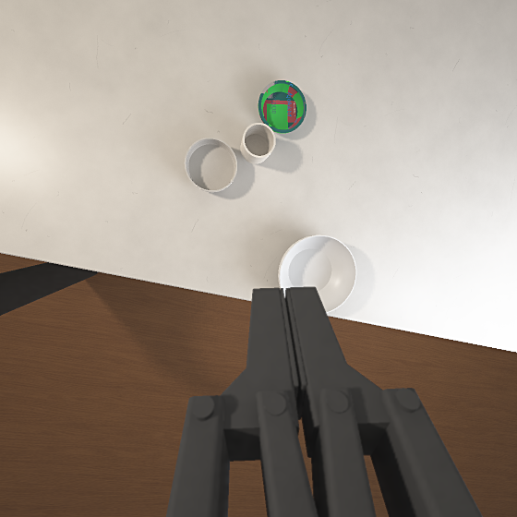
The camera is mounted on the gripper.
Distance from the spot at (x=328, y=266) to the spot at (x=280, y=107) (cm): 25.9
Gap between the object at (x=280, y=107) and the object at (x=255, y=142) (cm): 0.9
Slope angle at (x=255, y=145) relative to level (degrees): 0
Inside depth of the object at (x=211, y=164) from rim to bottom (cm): 1.9
